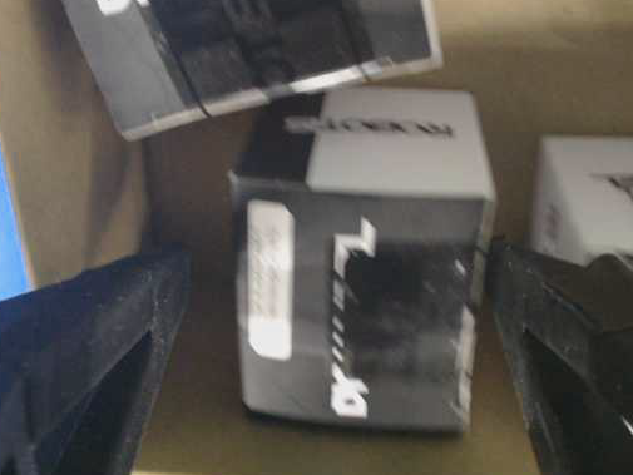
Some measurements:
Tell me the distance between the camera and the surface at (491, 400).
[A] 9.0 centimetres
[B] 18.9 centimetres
B
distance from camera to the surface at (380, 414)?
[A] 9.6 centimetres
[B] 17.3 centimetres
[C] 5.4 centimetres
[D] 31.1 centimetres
B
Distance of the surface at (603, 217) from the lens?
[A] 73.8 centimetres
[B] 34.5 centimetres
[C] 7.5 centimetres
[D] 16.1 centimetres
D
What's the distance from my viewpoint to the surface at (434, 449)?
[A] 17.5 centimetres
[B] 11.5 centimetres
A
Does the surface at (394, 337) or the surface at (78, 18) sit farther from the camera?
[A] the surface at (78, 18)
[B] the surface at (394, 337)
B
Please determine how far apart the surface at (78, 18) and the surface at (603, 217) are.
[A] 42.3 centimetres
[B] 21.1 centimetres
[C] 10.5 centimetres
C
